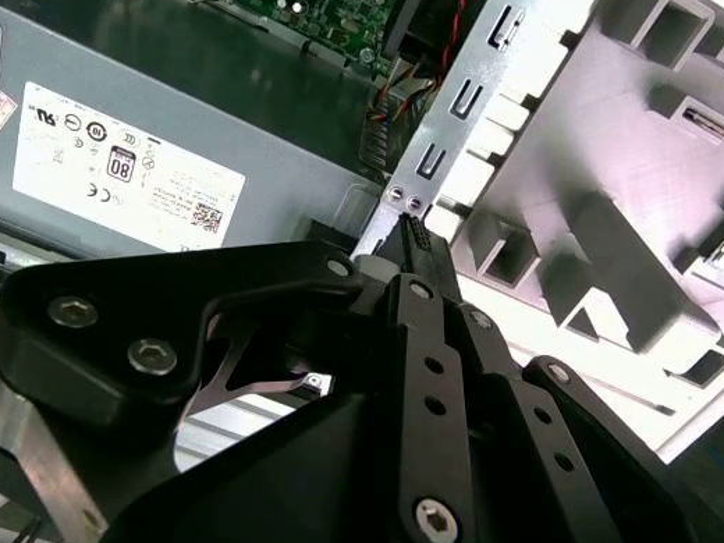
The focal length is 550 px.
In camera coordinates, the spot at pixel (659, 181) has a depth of 34.7 cm.
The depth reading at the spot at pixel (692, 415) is 45.4 cm.
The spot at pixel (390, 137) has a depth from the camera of 24.5 cm.
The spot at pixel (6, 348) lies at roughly 7.4 cm from the camera.
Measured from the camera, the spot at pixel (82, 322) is 7.7 cm away.
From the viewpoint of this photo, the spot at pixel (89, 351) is 7.3 cm away.
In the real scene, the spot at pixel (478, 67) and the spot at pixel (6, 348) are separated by 13.9 cm, point to point.
